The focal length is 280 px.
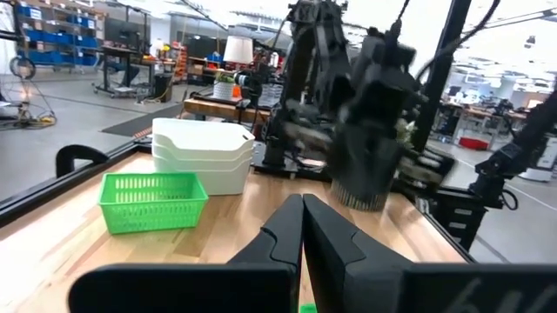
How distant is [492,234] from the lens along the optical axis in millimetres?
2578

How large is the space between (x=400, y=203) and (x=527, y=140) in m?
0.347

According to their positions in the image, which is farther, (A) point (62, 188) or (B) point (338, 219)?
(A) point (62, 188)

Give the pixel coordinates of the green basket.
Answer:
(153, 201)

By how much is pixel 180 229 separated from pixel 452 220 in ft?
2.386

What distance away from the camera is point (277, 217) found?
0.082 m

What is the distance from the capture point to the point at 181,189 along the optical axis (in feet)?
1.764

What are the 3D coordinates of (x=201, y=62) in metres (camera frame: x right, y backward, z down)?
(-1.322, -4.710, -1.619)

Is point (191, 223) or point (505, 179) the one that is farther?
point (505, 179)

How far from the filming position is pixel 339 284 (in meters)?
0.064

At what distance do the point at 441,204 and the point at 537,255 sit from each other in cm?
241.3

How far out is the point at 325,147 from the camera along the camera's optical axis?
1.034 ft

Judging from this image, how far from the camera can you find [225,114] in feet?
5.834

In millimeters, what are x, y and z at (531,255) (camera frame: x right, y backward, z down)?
(2094, -2328, 806)

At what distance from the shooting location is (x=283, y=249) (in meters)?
0.062

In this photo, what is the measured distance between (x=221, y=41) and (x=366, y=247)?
5036 mm

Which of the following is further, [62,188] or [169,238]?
[62,188]

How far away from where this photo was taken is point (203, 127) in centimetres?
63.3
